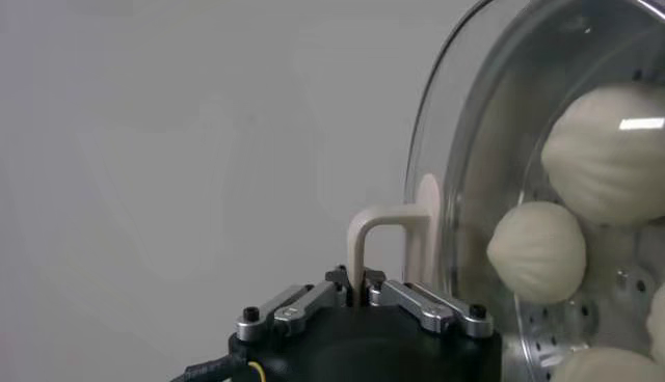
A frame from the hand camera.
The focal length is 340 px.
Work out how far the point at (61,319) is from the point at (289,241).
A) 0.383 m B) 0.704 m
A) 0.383 m

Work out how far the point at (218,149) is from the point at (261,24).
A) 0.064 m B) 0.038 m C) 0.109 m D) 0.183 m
D) 0.183 m

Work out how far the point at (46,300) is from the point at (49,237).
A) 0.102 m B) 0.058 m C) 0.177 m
A) 0.102 m

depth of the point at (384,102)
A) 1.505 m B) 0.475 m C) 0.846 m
B) 0.475 m

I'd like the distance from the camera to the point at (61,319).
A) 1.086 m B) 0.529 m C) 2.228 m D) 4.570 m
B) 0.529 m

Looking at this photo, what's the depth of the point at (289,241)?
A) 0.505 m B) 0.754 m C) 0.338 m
A) 0.505 m

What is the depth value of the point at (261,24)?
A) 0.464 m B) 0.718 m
A) 0.464 m

